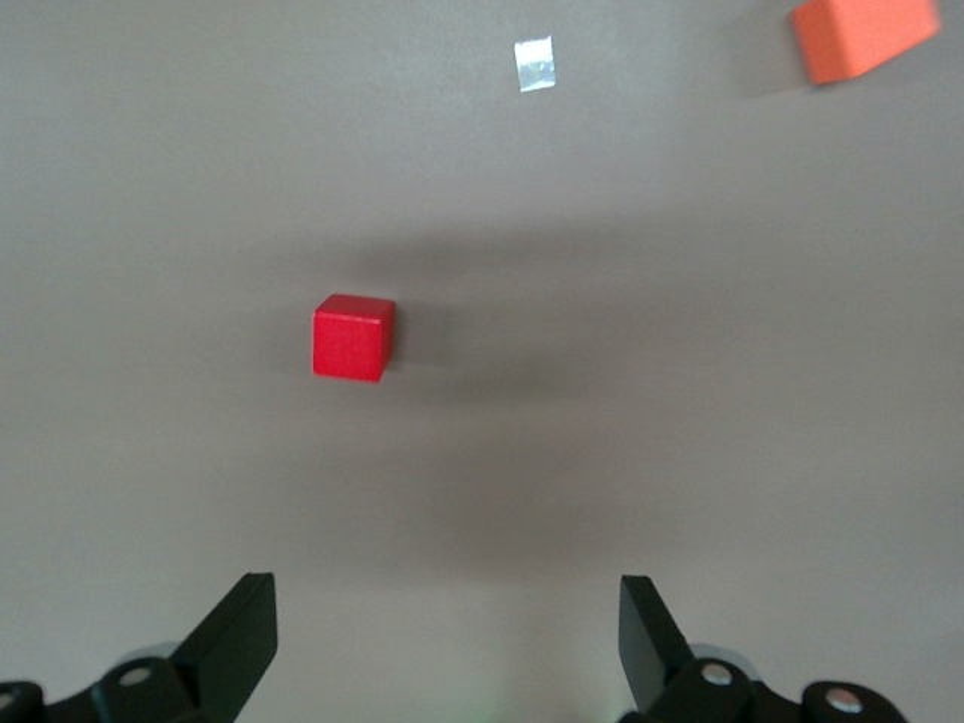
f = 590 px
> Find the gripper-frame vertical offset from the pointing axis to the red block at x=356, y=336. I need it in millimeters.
up: 62mm
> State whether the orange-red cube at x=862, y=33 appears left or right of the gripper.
right
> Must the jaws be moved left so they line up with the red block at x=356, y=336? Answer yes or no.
yes
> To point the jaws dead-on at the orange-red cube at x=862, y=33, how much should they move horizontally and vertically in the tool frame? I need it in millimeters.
right: 227mm, up: 240mm
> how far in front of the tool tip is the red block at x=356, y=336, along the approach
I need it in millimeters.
253mm
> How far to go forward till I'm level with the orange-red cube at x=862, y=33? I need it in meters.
0.193m
